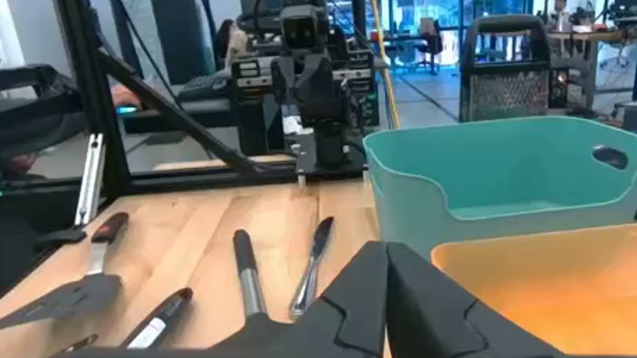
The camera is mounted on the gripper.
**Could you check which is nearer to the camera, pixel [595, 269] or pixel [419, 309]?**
pixel [419, 309]

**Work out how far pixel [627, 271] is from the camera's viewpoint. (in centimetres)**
38.8

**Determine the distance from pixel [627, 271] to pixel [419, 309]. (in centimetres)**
41.6

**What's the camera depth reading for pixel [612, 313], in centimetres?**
36.6

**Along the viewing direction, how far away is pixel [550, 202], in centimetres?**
52.3

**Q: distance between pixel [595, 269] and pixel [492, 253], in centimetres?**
10.3

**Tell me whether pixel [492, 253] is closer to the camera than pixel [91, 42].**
Yes

